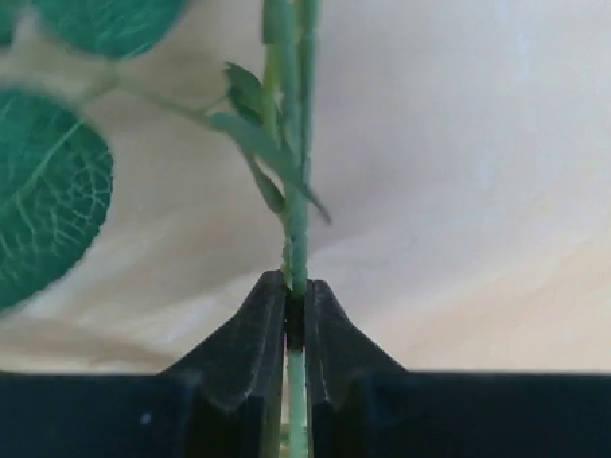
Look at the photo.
The distance from the camera to pixel (304, 42) is 0.125 m.
A straight line from pixel (318, 251) to pixel (347, 62) would be 0.056 m long.
The estimated depth of pixel (160, 326) from the camera is 0.151 m.
In this image, the depth of pixel (318, 251) is roughly 0.161 m.
In the comparison between pixel (144, 166) and pixel (277, 263), the closer to the camera is pixel (144, 166).
A straight line from pixel (304, 42) to pixel (160, 326) would be 0.087 m long.
